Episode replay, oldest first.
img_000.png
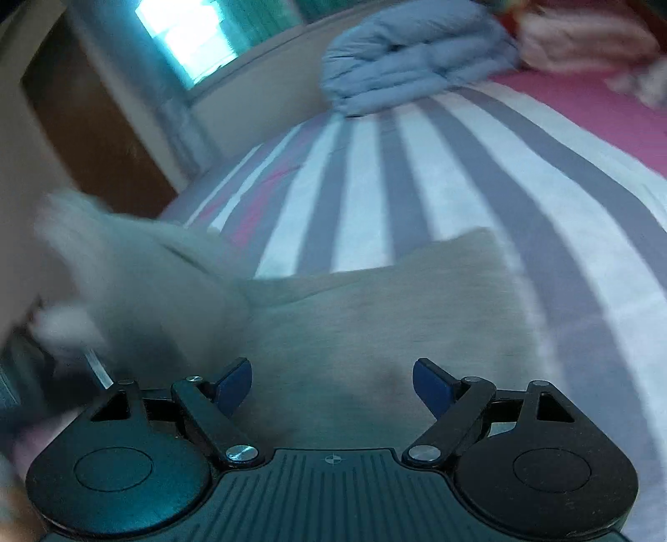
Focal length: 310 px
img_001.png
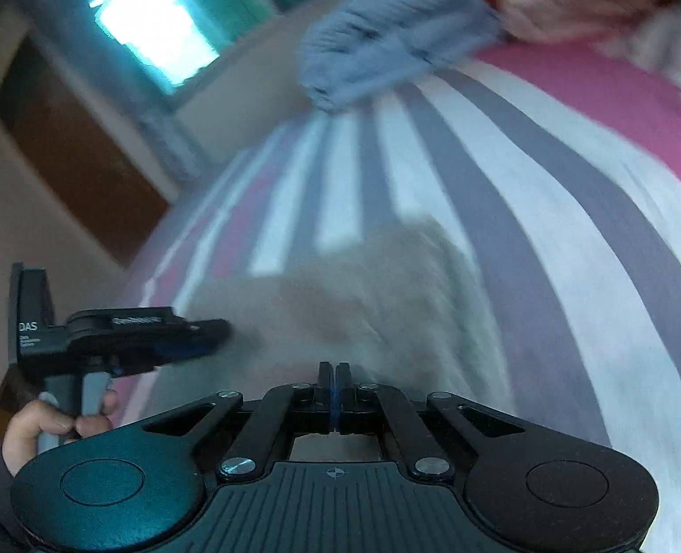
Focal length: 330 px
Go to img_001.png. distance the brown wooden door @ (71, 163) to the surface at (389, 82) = 89.1 in
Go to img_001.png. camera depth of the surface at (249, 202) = 24.0 in
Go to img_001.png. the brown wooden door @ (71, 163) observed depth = 65.1 in
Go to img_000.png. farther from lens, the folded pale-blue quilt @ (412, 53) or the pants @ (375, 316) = the folded pale-blue quilt
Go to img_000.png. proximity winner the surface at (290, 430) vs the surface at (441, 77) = the surface at (290, 430)
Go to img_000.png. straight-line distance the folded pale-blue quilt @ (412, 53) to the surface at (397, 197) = 22.0 in
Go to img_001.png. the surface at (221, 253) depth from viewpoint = 20.1 in
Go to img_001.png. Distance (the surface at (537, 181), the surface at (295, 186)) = 15.0 in
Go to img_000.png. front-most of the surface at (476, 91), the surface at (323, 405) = the surface at (323, 405)
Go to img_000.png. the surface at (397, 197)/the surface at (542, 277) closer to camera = the surface at (542, 277)
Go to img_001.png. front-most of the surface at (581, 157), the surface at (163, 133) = the surface at (581, 157)
